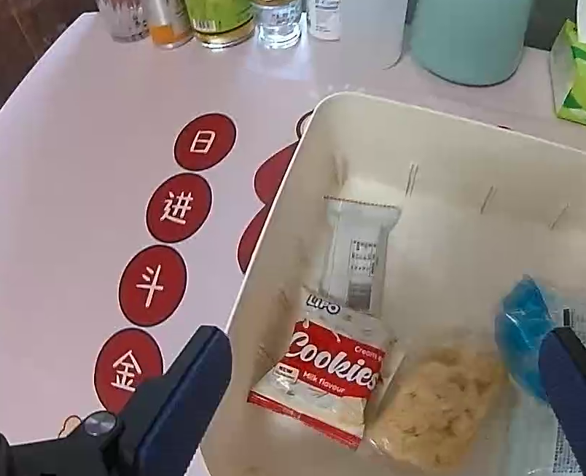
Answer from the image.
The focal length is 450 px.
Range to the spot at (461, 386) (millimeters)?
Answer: approximately 235 millimeters
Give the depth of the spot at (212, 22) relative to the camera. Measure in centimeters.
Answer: approximately 40.4 centimeters
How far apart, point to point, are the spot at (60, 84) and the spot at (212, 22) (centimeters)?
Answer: approximately 19.6 centimeters
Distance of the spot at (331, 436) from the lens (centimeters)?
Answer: approximately 23.8 centimeters
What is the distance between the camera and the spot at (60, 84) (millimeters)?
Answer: approximately 445 millimeters
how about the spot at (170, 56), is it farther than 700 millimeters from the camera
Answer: no
